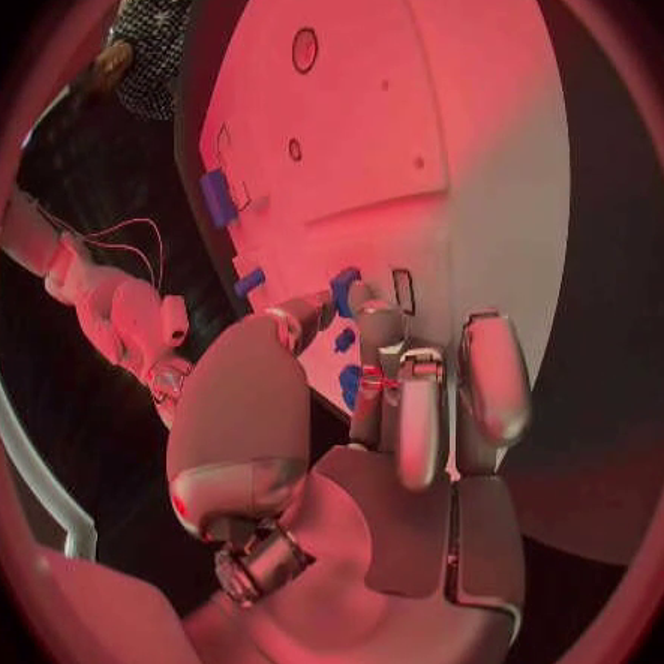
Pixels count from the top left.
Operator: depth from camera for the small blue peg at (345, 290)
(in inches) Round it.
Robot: 5
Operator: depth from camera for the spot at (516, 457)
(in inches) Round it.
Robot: 4
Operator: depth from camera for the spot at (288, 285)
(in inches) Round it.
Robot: 9
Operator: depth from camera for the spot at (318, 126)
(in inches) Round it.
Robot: 4
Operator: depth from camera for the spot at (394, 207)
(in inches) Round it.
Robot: 4
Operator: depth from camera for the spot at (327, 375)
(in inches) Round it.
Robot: 11
